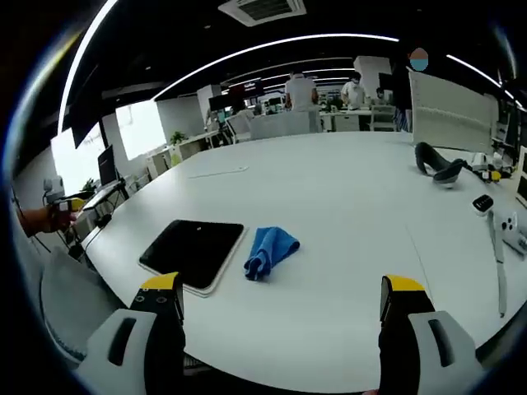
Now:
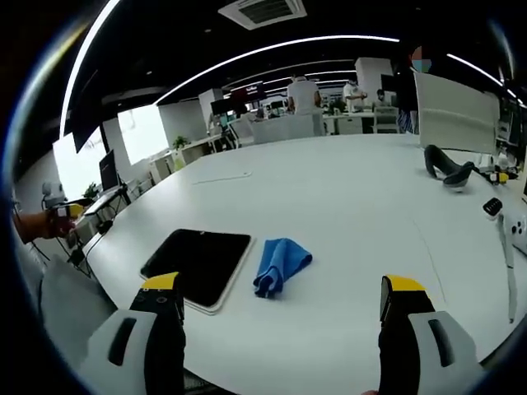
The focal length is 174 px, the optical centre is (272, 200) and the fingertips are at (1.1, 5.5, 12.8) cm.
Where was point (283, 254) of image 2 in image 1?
[272, 241]
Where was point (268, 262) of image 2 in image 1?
[258, 246]
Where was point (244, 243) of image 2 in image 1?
[238, 232]
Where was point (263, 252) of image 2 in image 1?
[255, 239]
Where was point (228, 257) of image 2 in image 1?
[222, 244]
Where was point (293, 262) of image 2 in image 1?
[282, 248]
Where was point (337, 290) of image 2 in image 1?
[323, 276]
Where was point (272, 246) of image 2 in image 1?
[263, 233]
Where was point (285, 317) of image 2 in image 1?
[274, 300]
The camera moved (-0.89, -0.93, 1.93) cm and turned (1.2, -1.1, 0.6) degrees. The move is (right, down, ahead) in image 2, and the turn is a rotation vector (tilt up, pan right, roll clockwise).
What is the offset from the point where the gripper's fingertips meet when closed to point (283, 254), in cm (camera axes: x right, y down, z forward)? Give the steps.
In image 1: (272, 241)
Lens distortion: small
Without the rotation = (272, 241) rotated by (-1.2, 1.1, -0.6) degrees = (276, 245)
Disparity in y = 245 - 254 = -9 px, too small to triangulate
Depth by eye ≈ 23.4 cm
Right of the camera ≈ 1.5 cm
Down from the camera ≈ 7.5 cm
From the fingertips = (right, down, depth) - fingertips = (1.5, 7.5, 23.4) - (1.1, 5.5, 12.8) = (0.4, 2.0, 10.6) cm
If I closed now, would that point be between the fingertips? no
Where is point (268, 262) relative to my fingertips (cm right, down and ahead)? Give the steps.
In image 1: (258, 246)
Lens distortion: too large to triangulate
Depth by eye ≈ 23.7 cm
Right of the camera ≈ -0.5 cm
Down from the camera ≈ 8.7 cm
From the fingertips = (right, down, depth) - fingertips = (-0.5, 8.7, 23.7) - (1.1, 5.5, 12.8) = (-1.6, 3.2, 10.9) cm
If I closed now, would that point be between the fingertips? no
